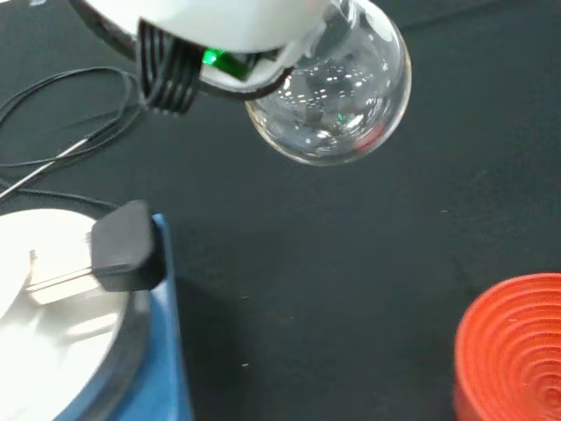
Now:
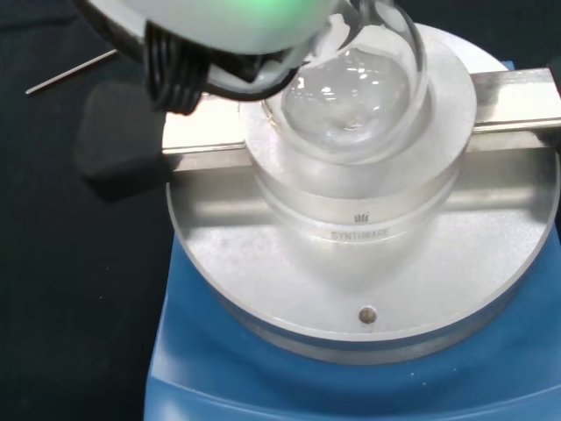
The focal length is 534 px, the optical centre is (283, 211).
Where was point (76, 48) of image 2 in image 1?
out of view
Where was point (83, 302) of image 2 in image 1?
out of view
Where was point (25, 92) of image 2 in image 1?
out of view
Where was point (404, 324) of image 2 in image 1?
out of view
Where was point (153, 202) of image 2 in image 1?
out of view
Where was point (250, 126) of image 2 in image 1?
out of view
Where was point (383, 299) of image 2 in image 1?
out of view
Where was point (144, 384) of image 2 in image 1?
out of view
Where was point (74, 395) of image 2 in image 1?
out of view
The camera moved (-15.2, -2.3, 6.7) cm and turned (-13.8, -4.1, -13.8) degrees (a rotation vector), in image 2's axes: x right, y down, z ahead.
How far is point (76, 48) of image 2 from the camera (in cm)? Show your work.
In image 1: out of view, so can't triangulate
Depth: about 38.3 cm
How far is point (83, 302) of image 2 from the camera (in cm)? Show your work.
In image 1: out of view, so can't triangulate
Depth: about 28.6 cm
